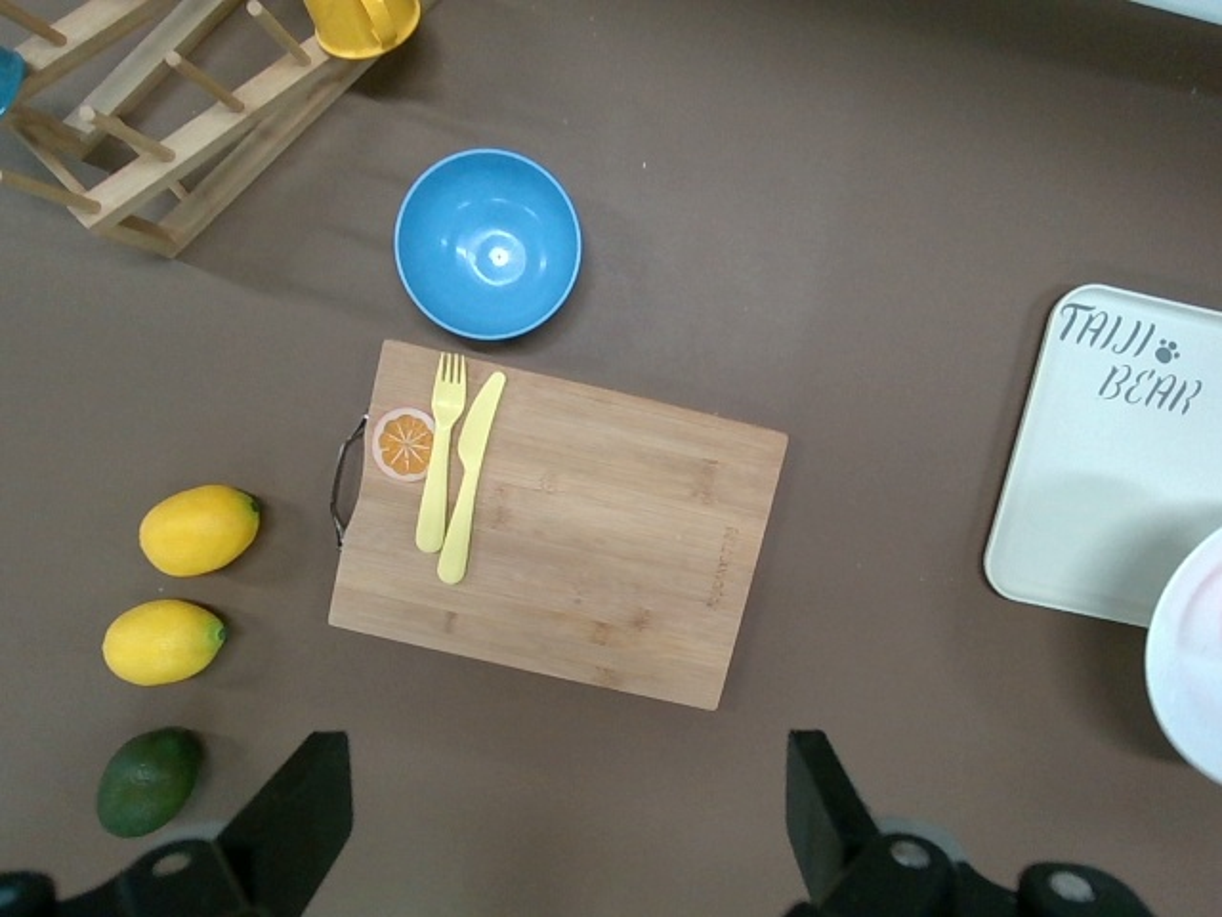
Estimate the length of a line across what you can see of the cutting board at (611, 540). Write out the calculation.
Real size ≈ 32.0 cm
Edges: (362, 483), (751, 573)
Size in pixels = √((751 - 362)² + (573 - 483)²) = 399 px
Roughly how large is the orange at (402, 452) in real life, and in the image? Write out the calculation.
Real size ≈ 5.7 cm
Edges: (402, 407), (402, 480)
Size in pixels = 480 - 407 = 73 px
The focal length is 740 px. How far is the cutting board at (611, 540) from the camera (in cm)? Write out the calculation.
Distance from the camera = focal length × real size / size in pixels = 740 × 32.0 / 399 = 59.3 cm
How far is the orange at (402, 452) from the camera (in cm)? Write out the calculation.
Distance from the camera = focal length × real size / size in pixels = 740 × 5.7 / 73 = 57.8 cm
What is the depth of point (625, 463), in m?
0.590
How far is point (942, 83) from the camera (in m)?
0.579
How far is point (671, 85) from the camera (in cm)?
57.5
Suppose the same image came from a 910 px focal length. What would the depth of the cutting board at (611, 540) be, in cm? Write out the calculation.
Distance from the camera = focal length × real size / size in pixels = 910 × 32.0 / 399 = 73.0 cm
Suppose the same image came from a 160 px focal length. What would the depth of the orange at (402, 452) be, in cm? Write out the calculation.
Distance from the camera = focal length × real size / size in pixels = 160 × 5.7 / 73 = 12.5 cm
